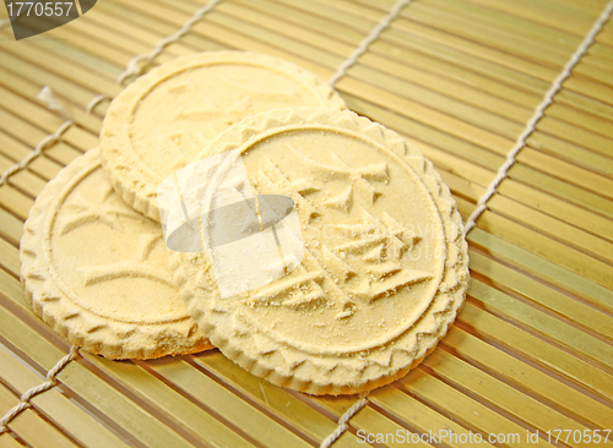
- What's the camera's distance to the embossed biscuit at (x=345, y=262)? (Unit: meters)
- About 0.146 meters
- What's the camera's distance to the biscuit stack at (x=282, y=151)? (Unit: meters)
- About 0.156 meters
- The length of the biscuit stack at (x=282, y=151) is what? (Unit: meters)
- About 0.093 meters
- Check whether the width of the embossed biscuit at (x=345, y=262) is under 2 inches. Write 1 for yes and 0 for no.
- 0
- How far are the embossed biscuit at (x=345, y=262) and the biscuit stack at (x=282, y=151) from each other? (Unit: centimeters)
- About 2.9 centimeters
